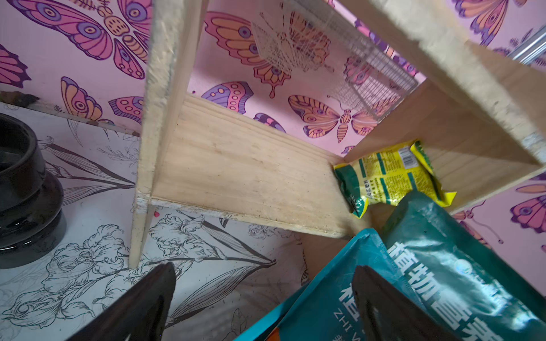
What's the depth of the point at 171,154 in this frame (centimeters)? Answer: 22 cm.
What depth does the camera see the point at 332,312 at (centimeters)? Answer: 23 cm.
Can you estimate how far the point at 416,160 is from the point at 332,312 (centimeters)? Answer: 25 cm.
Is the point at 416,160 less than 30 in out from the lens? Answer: Yes.
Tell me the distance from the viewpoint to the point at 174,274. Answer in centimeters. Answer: 10 cm.
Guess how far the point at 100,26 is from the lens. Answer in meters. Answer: 0.35 m.
